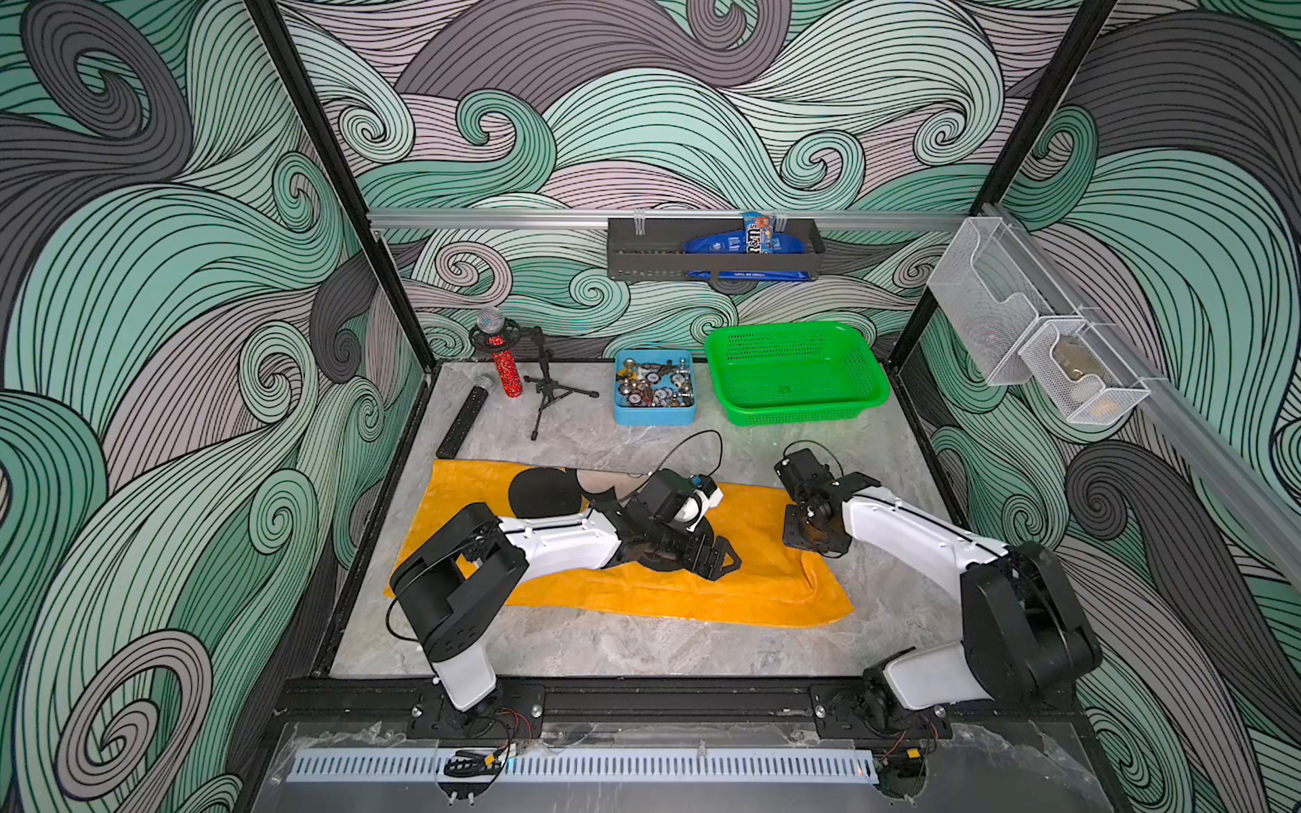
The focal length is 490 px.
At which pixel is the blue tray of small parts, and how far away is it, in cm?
(656, 387), 117.3 cm
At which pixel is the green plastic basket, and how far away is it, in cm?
(800, 373), 119.7 cm
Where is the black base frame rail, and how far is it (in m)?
(835, 703), 0.733 m
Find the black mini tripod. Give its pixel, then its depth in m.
(549, 389), 1.093 m
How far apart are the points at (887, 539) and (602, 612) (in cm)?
49.1
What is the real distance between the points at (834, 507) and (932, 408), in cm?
67.4
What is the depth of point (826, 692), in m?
0.758
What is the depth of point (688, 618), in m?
0.842
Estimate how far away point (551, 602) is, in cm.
85.1
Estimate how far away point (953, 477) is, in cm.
106.1
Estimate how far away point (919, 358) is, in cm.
118.8
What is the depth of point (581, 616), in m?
0.844
